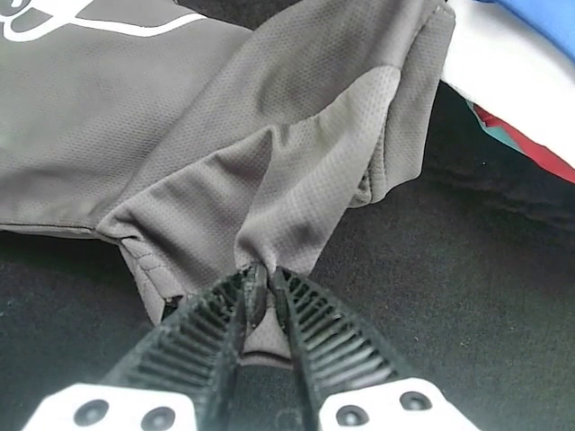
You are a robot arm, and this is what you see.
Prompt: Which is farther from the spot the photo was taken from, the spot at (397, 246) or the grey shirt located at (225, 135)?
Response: The spot at (397, 246)

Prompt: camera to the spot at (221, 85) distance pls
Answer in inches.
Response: 6.4 inches

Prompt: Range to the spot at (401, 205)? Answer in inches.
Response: 8.9 inches

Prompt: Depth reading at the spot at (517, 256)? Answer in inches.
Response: 9.2 inches

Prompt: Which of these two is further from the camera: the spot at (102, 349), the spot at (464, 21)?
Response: The spot at (102, 349)

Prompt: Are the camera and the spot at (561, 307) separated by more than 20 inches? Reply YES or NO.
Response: NO

